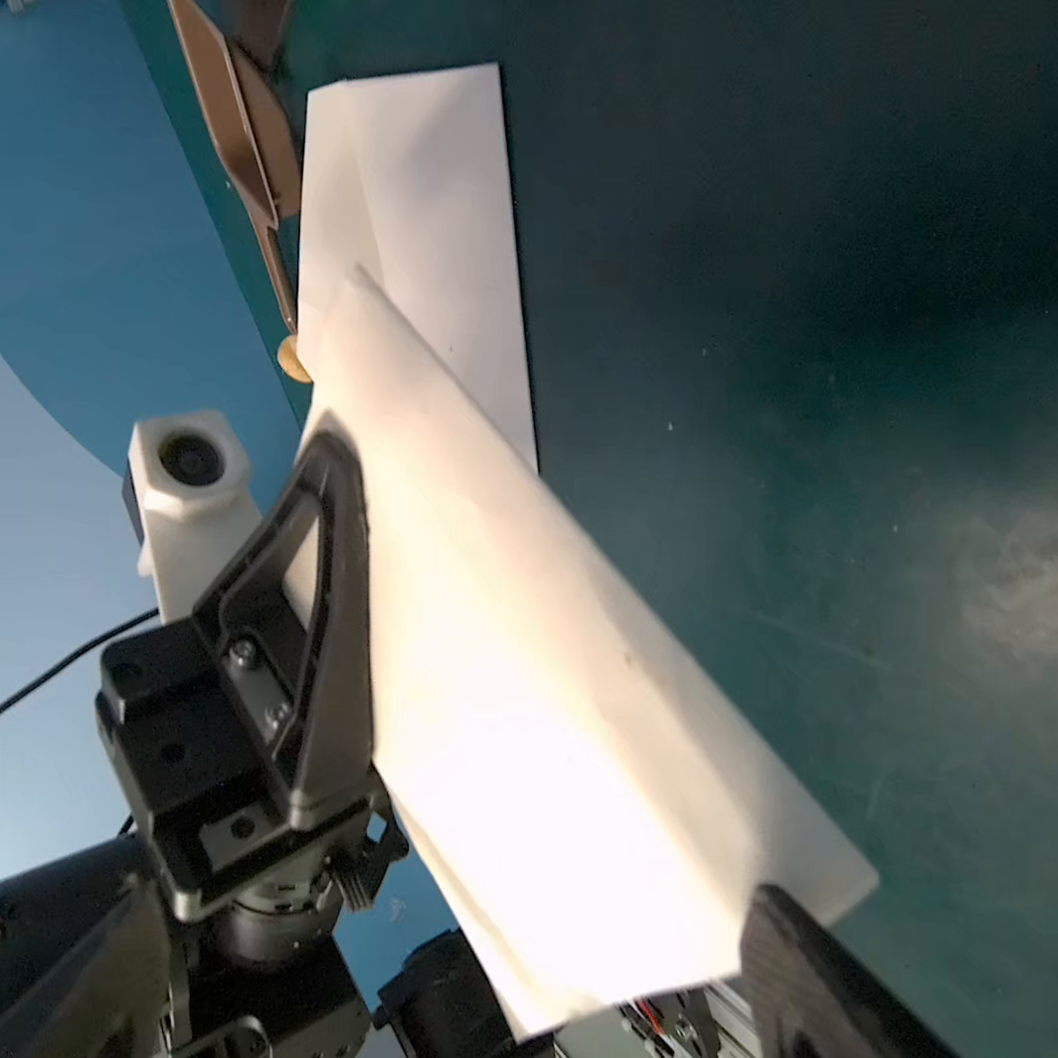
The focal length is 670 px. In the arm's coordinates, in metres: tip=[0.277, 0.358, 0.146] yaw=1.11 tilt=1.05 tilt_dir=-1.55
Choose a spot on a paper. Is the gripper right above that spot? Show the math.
Paper: pixel (588, 785)
Going straight down, the gripper lands at: (621, 809)
Gap right in the picture: about -0.007 m
Gap up in the picture: about -0.002 m
Picture right, in the arm's axes = (cos(yaw), sin(yaw)) = (cos(1.11), sin(1.11)) = (0.445, 0.896)
Picture up, in the arm's axes = (-sin(yaw), cos(yaw)) = (-0.896, 0.445)
Move = gap right * picture right + gap up * picture up = -0.007 * (0.445, 0.896) + (-0.002) * (-0.896, 0.445) = (-0.001, -0.007) m
Goal = tip + move = (0.277, 0.358) + (-0.001, -0.007) = (0.276, 0.351) m
Distance to move = sqrt((-0.001)^2 + (-0.007)^2) = 0.007 m
Lined up (within 0.02 m)? 0.007 < 0.02, so yes
